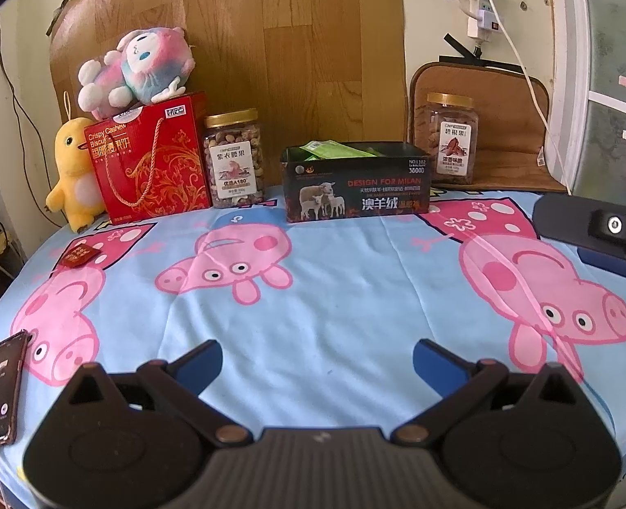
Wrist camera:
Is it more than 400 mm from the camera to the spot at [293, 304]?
nope
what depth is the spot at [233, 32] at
438 mm
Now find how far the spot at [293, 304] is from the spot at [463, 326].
152 mm
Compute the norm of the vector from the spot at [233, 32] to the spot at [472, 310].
578 mm
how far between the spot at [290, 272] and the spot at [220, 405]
157 mm
